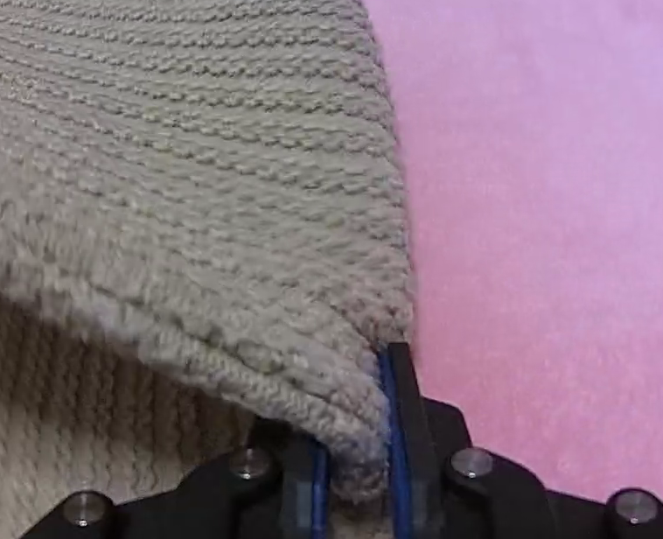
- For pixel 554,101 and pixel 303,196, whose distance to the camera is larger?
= pixel 554,101
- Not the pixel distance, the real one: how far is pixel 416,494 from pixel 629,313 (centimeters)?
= 9.6
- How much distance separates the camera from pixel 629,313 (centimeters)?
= 13.7
